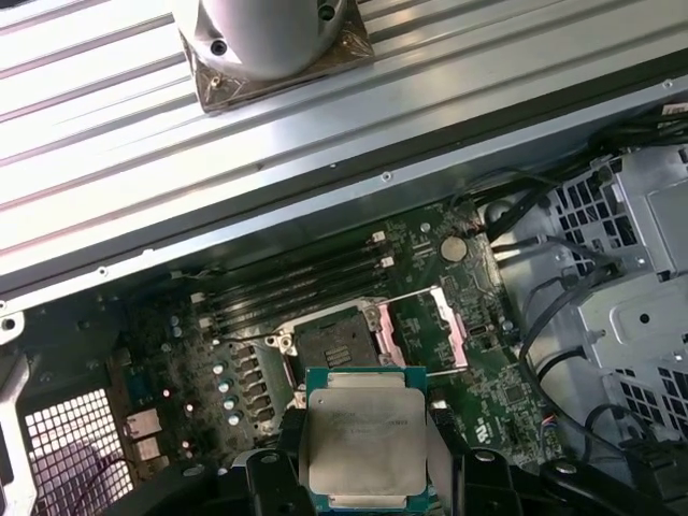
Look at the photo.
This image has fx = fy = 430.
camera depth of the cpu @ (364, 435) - 15.4 cm
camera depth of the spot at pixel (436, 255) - 34.1 cm
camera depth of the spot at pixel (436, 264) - 34.1 cm
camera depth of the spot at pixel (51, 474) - 23.3 cm
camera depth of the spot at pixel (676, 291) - 25.5 cm
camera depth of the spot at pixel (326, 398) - 15.6 cm
